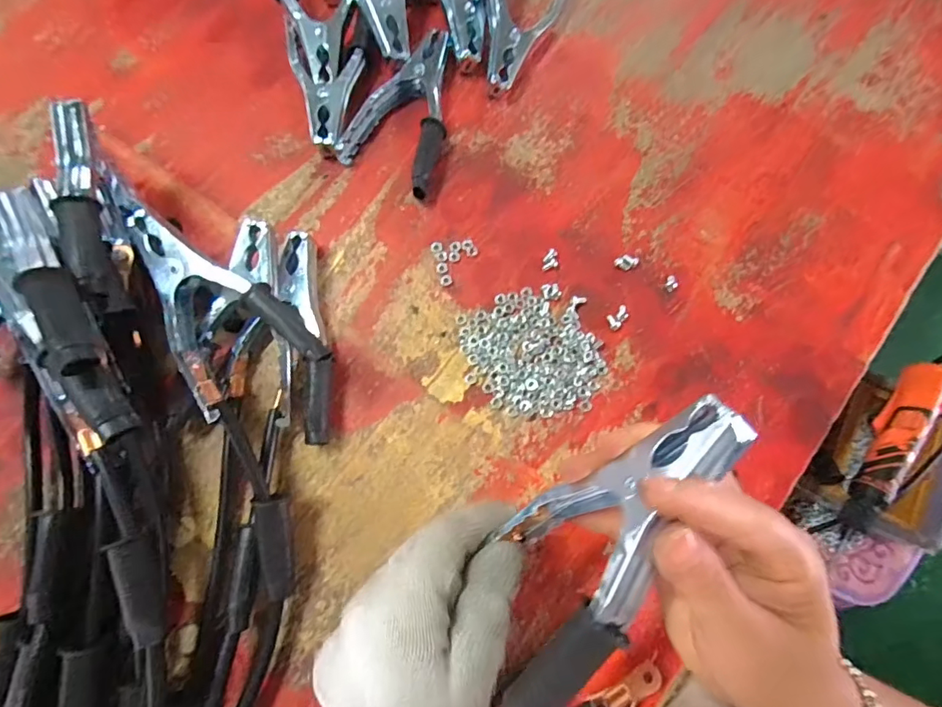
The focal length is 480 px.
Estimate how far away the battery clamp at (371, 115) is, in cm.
39.1
